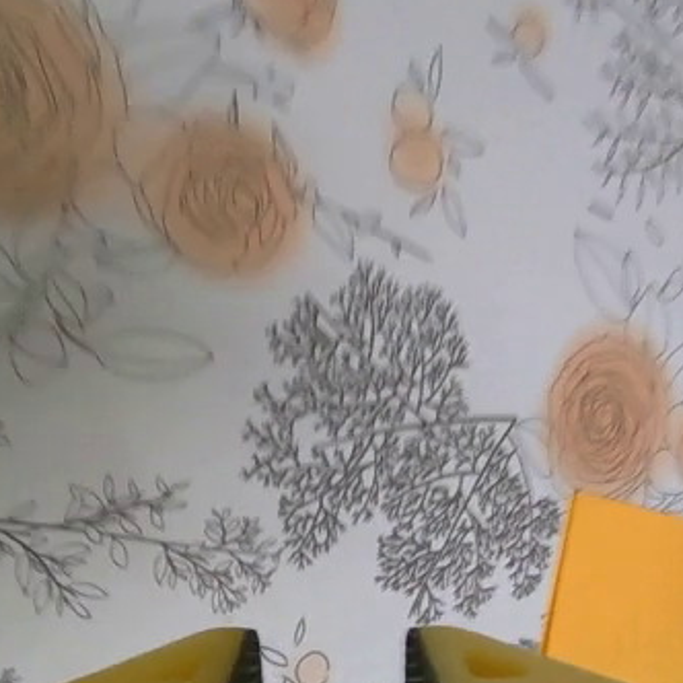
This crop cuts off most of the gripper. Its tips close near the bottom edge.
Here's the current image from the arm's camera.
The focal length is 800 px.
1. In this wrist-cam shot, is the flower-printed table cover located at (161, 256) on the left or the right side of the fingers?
To grasp the flower-printed table cover, the jaws have to slide left.
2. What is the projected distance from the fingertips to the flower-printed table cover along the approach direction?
To be level with the flower-printed table cover, the gripper must still advance 2.5 inches.
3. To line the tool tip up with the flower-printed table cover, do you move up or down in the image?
Going by the hand-eye camera, the hand must shift toward the flower-printed table cover up.
